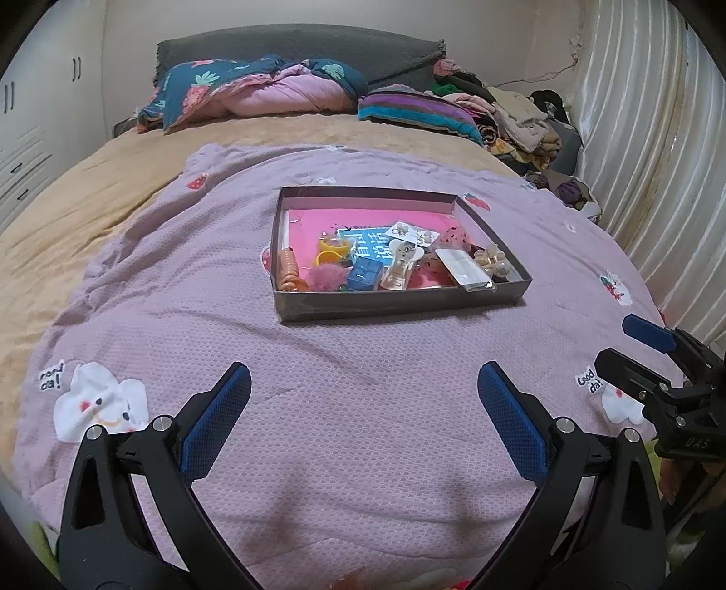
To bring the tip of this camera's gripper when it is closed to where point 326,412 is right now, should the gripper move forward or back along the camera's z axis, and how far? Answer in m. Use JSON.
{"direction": "forward", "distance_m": 0.068}

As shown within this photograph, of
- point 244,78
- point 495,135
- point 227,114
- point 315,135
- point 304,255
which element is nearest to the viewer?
point 304,255

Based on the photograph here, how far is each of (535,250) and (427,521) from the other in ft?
1.480

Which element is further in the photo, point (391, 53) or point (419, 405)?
point (391, 53)

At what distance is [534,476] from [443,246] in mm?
297

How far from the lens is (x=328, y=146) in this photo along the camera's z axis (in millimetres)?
639

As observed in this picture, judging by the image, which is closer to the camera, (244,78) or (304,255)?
(304,255)

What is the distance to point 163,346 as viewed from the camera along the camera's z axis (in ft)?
0.678

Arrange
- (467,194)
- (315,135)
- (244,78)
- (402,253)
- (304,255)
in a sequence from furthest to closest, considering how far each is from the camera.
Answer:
(244,78) > (315,135) > (467,194) > (304,255) > (402,253)

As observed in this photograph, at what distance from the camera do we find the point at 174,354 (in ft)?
0.668

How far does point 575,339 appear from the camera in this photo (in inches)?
11.13

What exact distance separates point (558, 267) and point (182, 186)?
0.669 metres

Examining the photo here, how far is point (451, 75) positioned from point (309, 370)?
2.172m

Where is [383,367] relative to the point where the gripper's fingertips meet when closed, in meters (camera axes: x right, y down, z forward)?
(0.018, 0.032, 0.103)

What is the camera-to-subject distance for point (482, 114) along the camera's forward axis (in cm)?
136.5

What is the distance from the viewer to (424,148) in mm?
833

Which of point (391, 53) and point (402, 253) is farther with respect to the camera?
point (391, 53)

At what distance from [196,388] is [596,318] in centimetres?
51.3

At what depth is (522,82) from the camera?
1.559 meters

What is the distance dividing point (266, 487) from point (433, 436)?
0.130m

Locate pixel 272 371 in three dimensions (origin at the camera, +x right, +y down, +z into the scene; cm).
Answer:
(-7.4, 6.7, 21.6)

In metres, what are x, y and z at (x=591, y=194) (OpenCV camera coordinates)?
(1.431, -0.592, 1.230)

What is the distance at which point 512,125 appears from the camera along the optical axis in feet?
4.532

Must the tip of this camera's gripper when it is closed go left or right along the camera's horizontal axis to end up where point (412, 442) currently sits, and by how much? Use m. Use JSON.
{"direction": "right", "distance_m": 0.038}

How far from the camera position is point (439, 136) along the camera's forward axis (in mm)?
1041

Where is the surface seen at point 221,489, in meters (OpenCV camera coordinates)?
(-0.098, 0.139, 0.139)

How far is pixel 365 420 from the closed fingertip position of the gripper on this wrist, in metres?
0.094
